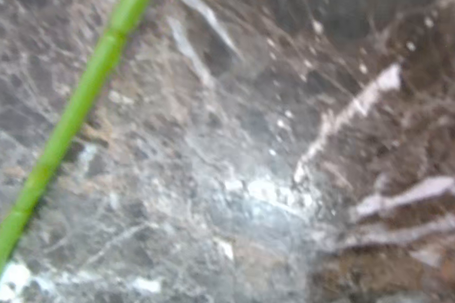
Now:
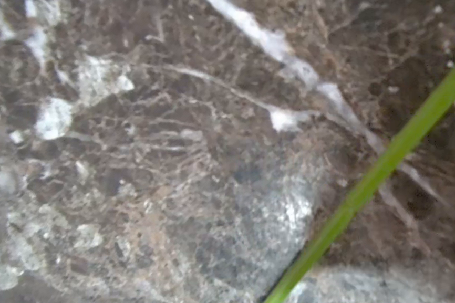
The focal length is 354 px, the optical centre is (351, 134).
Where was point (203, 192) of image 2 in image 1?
out of view
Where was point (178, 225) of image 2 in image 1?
out of view
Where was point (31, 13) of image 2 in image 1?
out of view
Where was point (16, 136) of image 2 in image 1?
out of view
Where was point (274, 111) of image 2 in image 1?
out of view
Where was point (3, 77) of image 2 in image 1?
out of view
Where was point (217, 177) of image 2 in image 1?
out of view
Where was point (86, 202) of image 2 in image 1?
out of view
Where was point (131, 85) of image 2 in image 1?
out of view
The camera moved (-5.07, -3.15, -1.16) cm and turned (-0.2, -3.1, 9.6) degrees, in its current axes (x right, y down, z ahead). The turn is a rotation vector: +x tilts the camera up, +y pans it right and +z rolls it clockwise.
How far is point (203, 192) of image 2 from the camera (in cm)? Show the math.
Same point in image 1: out of view, so can't triangulate
Estimated depth ~ 11.3 cm
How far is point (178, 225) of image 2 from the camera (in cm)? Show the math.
Same point in image 1: out of view, so can't triangulate
Estimated depth ~ 11.9 cm
